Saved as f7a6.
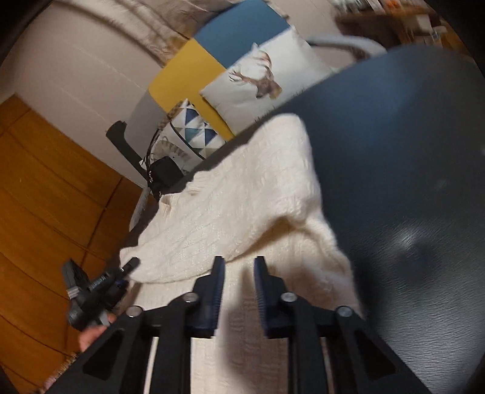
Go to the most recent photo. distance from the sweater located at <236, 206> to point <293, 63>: 65.8 centimetres.
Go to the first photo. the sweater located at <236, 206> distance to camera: 20.9 centimetres.
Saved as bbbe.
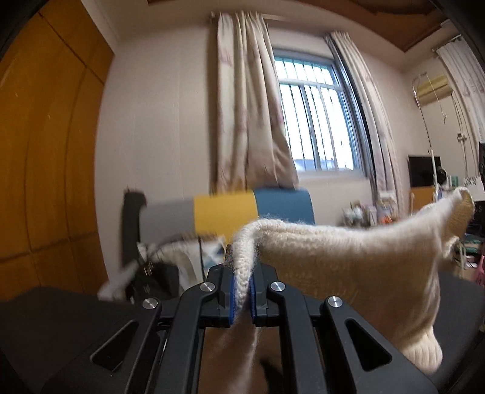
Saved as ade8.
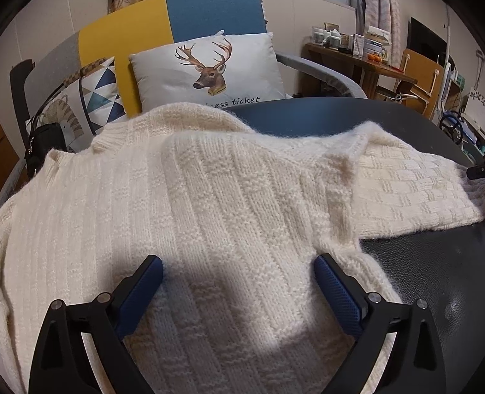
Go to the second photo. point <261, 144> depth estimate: 115.2 centimetres.
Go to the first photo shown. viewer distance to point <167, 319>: 6.2 centimetres.
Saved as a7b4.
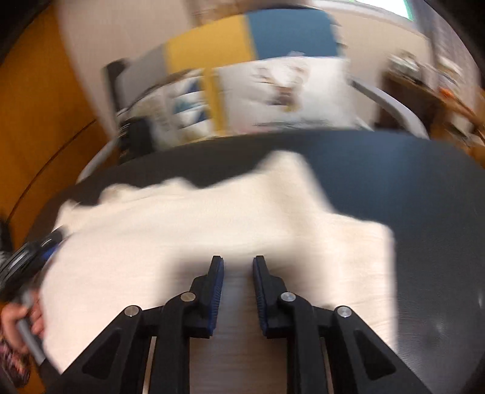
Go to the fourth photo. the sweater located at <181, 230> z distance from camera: 16.8 centimetres.
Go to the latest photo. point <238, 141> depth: 27.6 centimetres.
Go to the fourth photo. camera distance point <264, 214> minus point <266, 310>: 8.6 centimetres.
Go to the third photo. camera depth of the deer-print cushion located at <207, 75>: 51.0 centimetres.
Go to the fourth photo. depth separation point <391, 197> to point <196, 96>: 49.1 centimetres.
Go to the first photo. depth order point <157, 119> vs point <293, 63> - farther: Point <157, 119>.
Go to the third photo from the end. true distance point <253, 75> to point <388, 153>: 135.9 centimetres.
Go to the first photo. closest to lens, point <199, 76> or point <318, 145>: Point <318, 145>.
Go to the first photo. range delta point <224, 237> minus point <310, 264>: 7.8 centimetres.
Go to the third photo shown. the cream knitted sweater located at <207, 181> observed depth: 13.1 centimetres.
